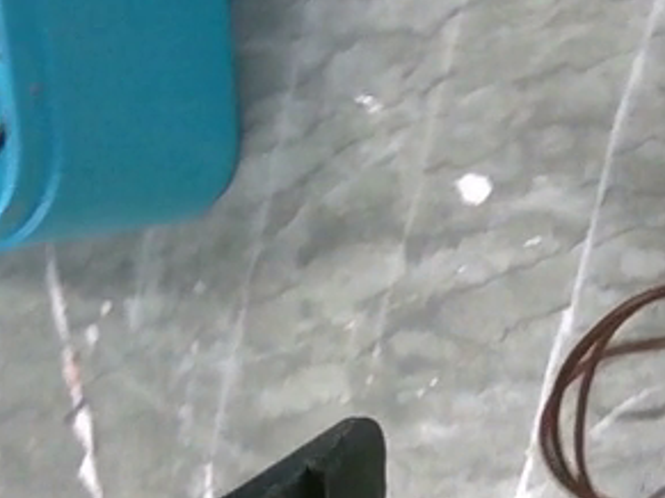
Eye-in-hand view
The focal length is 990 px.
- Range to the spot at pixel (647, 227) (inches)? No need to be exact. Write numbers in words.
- eight inches
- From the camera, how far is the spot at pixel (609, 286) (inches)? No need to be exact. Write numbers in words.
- eight inches
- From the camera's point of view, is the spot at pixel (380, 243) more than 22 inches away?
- no
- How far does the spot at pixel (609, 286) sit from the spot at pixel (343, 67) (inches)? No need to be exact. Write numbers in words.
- three inches
